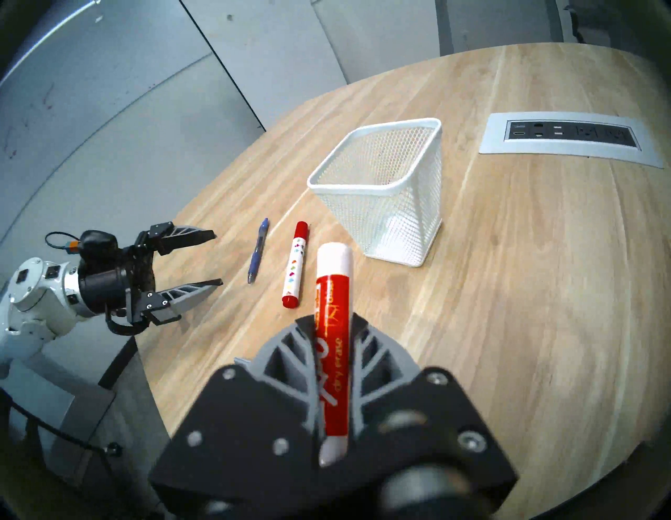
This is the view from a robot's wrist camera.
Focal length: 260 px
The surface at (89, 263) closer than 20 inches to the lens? Yes
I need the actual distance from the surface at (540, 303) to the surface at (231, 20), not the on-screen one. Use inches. 93.9 inches
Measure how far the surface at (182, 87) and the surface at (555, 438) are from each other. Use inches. 92.9 inches
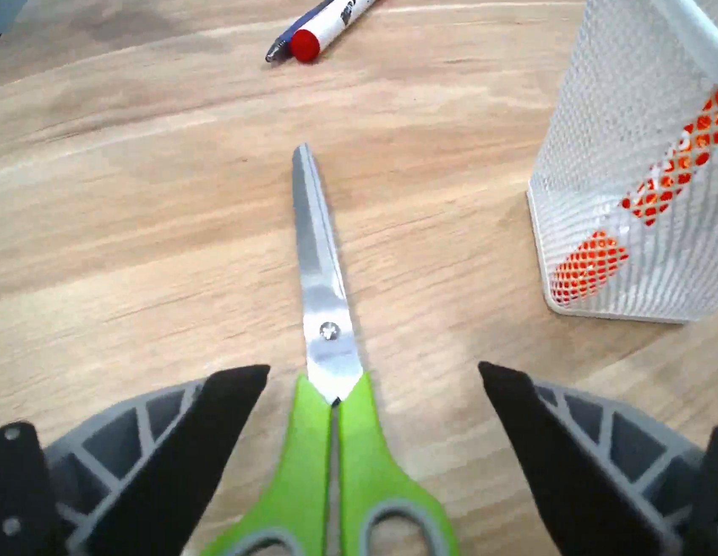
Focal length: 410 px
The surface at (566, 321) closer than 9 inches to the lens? Yes
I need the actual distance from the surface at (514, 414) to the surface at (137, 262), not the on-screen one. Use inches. 5.6 inches
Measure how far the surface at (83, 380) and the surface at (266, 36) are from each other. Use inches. 8.7 inches
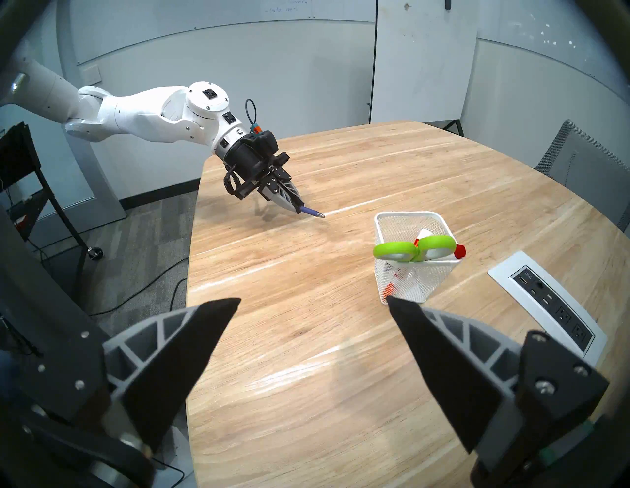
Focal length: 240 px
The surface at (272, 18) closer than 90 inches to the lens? Yes
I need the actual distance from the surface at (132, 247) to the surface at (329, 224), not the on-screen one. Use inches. 66.4 inches
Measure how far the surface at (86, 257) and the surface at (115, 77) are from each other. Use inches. 51.0 inches
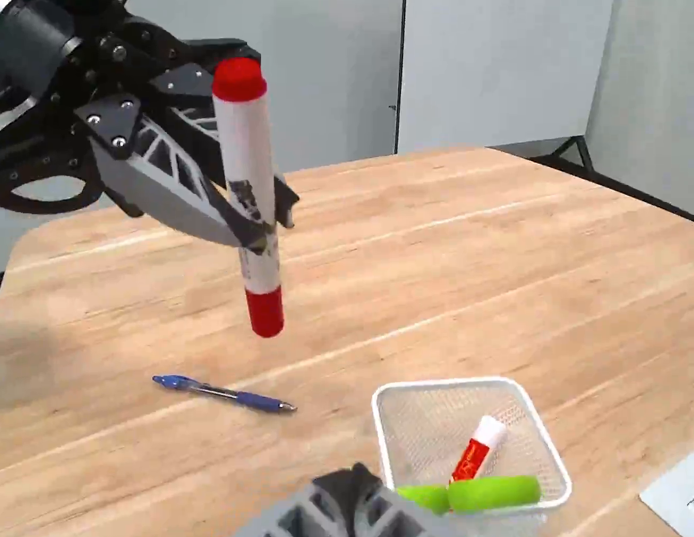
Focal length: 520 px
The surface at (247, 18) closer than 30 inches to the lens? No
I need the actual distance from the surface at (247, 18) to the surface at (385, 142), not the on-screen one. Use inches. 32.6 inches
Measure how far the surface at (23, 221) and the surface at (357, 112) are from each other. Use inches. 56.3 inches
